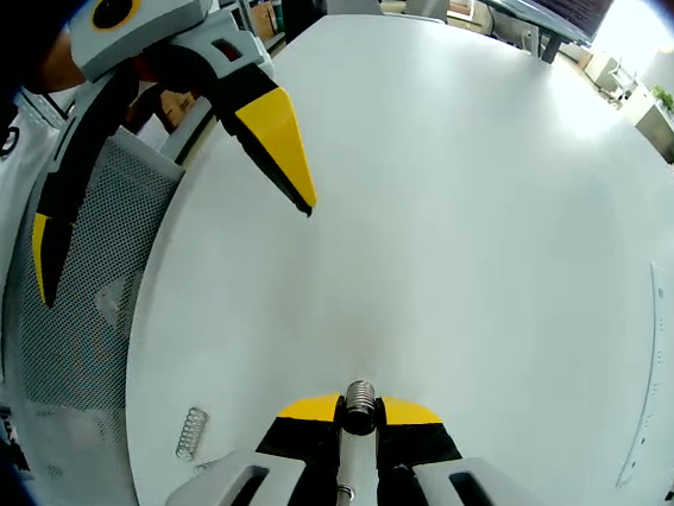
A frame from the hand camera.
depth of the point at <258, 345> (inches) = 6.2
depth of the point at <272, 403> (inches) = 5.6
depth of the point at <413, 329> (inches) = 5.9
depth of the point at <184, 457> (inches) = 5.1
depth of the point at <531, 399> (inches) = 4.7
